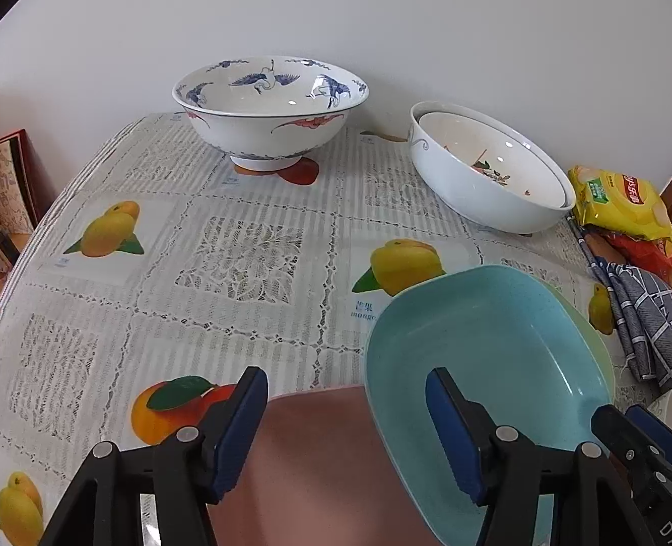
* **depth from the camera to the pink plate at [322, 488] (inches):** 5.0
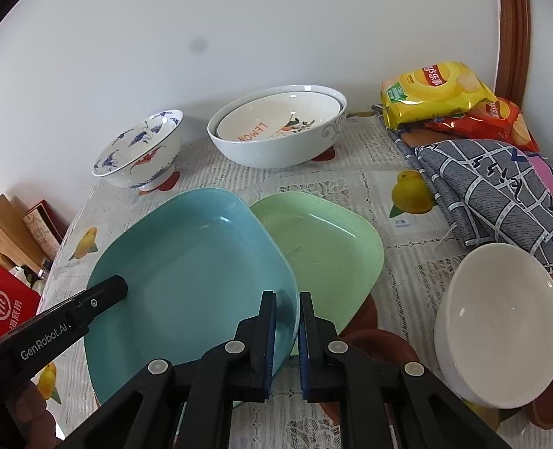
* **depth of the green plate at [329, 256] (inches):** 8.9
